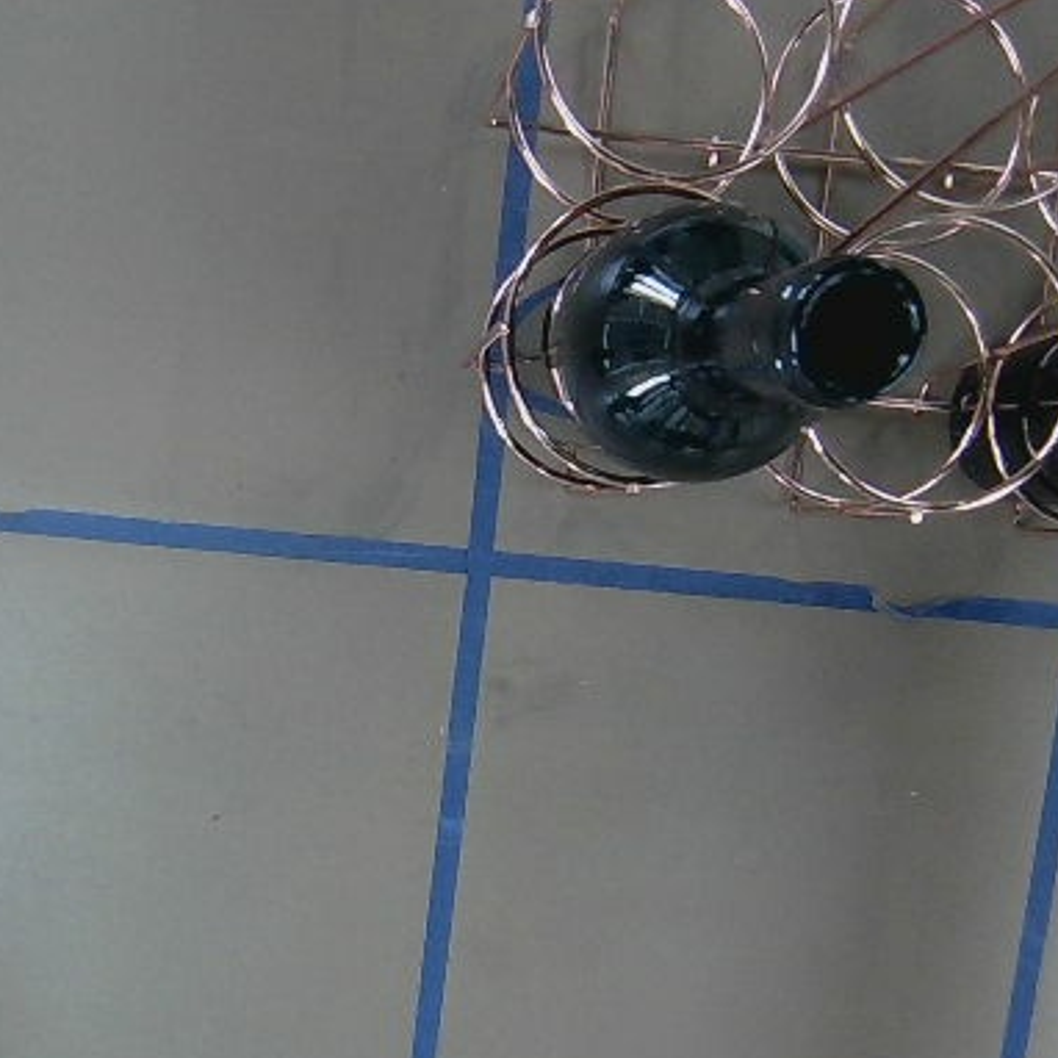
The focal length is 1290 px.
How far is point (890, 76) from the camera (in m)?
0.468
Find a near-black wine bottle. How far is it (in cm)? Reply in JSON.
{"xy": [702, 336], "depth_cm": 29.4}
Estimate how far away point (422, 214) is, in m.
0.481
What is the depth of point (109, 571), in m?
0.496
